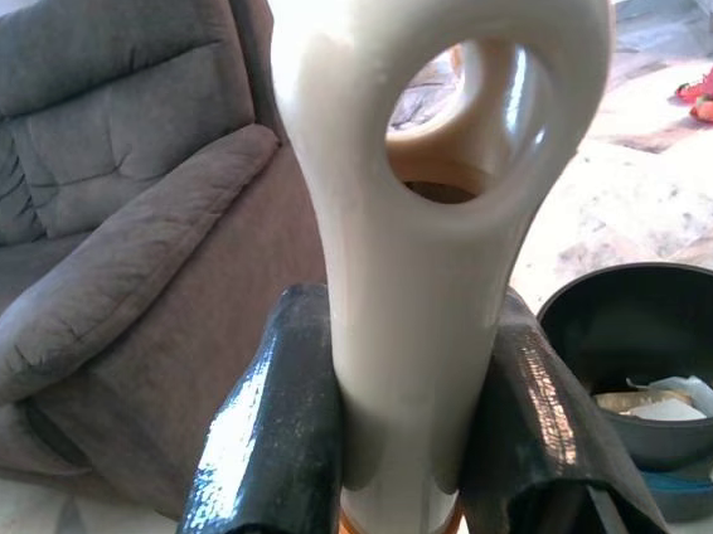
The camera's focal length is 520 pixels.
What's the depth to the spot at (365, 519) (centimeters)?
8.4 cm
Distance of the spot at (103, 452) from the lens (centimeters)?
87.3 cm
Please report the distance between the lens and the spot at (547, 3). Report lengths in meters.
0.065 m
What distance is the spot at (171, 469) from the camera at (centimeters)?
85.7 cm
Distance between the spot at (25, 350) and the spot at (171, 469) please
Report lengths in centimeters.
31.3 cm
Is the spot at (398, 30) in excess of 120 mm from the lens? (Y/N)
N
